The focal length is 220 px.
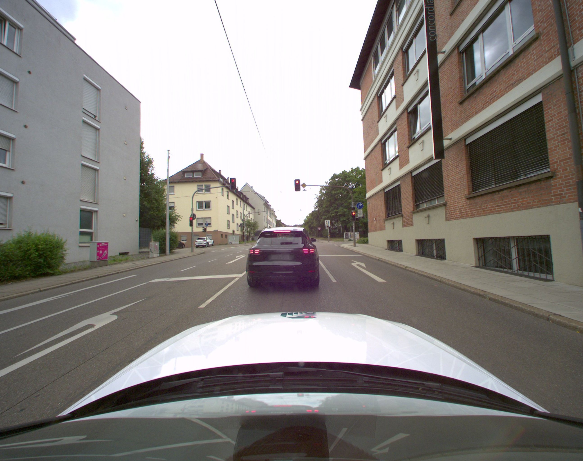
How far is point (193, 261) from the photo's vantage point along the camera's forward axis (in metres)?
13.3

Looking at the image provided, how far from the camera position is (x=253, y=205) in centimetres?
6910

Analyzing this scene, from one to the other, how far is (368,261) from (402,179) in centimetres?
586

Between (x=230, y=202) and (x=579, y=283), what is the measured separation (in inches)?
1767

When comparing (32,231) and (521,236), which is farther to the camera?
(32,231)

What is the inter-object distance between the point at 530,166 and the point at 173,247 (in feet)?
69.8

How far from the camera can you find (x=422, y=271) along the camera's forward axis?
7554mm

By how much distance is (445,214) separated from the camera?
31.0 ft

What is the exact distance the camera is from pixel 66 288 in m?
7.26

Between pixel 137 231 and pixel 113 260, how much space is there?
5.21 meters

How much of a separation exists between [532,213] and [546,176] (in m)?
0.97

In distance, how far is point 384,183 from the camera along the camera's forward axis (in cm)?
1593

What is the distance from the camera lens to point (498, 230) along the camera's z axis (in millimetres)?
6979

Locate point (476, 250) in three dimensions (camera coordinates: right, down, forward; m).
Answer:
(6.61, 0.78, 7.97)

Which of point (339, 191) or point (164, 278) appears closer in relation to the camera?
point (164, 278)

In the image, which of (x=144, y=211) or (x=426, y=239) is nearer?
(x=426, y=239)

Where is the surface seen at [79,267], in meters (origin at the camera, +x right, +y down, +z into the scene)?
(-10.46, 1.82, 10.58)

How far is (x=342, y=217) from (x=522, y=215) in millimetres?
34714

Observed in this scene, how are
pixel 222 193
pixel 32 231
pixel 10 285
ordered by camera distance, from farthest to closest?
pixel 222 193 > pixel 32 231 > pixel 10 285

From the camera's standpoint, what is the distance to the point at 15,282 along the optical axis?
7975 mm

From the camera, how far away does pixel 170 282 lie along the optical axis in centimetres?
723

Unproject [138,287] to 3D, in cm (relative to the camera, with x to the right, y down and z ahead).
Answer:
(-493, 180, 685)

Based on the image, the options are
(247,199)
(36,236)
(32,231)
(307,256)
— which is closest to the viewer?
(307,256)
